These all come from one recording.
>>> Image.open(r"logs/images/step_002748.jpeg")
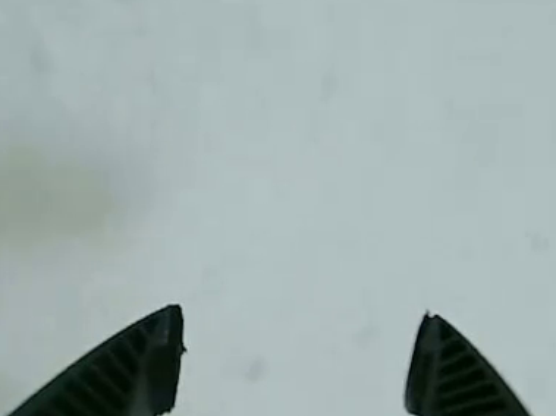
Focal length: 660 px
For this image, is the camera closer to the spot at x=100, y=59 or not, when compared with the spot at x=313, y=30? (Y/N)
Y
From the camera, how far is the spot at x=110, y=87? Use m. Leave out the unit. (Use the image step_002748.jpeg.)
0.167
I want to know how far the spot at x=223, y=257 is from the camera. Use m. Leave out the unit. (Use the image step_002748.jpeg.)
0.184
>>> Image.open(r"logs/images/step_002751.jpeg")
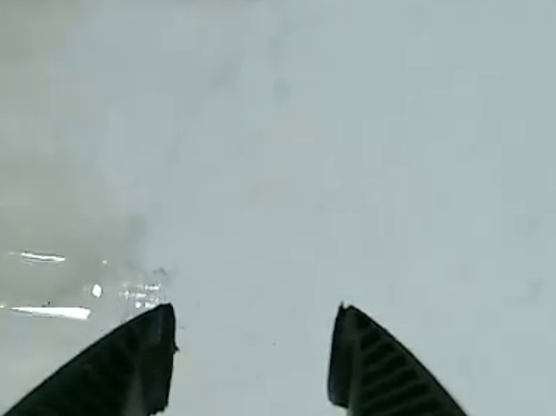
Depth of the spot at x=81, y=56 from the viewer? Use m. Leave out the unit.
0.224
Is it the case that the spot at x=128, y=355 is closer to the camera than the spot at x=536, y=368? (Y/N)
Y
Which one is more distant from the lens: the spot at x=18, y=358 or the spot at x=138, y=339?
spot at x=18, y=358
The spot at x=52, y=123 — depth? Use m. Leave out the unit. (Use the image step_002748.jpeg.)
0.160
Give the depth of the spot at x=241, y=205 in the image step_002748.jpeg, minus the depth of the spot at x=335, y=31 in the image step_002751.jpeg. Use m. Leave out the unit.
-0.076
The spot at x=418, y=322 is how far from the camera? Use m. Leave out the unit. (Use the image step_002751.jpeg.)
0.289
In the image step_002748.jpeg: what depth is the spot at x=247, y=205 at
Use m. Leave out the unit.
0.187
